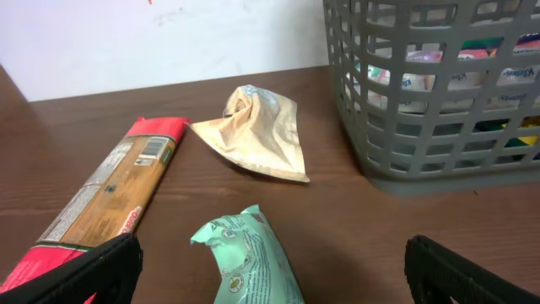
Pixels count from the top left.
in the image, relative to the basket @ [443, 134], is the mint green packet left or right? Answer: left
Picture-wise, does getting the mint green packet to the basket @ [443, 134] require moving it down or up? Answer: up
